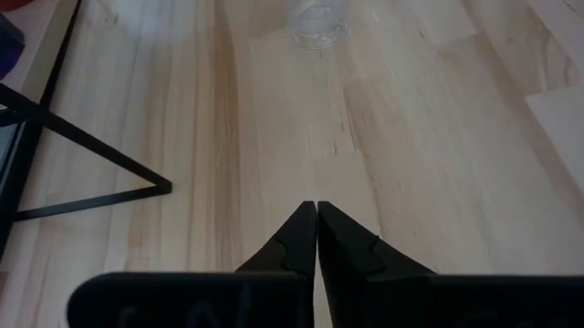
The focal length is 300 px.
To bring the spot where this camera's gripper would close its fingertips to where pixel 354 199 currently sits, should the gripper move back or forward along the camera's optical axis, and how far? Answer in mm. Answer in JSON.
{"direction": "forward", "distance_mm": 131}

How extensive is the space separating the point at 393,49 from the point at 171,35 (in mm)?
288

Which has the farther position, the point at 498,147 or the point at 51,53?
the point at 498,147

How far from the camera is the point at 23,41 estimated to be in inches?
7.48

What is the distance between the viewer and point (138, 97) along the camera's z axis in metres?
0.357

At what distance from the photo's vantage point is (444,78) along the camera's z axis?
26.5 centimetres

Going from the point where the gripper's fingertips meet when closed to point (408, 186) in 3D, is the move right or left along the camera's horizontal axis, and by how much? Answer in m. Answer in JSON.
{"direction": "right", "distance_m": 0.081}

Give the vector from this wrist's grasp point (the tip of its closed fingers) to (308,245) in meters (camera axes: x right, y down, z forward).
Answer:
(-0.007, 0.000, -0.039)

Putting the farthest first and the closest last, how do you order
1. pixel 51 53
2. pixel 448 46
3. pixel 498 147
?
1. pixel 448 46
2. pixel 498 147
3. pixel 51 53

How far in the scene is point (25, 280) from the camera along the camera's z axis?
29.0cm

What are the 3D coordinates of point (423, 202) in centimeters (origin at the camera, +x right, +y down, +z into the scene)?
(9.9, 2.8, 22.6)

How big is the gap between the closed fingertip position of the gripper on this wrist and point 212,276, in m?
0.077

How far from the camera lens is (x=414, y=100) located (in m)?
0.263

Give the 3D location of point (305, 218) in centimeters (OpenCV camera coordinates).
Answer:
(0.3, 1.5, 8.8)

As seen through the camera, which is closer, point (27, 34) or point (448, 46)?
point (27, 34)

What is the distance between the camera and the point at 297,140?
10.89 inches

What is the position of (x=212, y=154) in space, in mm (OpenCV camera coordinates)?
(-82, -12, 295)

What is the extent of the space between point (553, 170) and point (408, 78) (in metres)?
0.133

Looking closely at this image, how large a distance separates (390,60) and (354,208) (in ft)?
0.501

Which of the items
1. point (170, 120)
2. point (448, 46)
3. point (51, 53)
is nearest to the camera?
point (51, 53)

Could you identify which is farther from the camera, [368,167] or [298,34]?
[298,34]

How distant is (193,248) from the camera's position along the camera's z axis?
0.258m

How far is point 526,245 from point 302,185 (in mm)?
166

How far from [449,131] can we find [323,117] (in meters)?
0.109

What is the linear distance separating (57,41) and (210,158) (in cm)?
14.5

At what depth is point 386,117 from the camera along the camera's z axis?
0.264 metres

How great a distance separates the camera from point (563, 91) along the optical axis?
0.767 feet
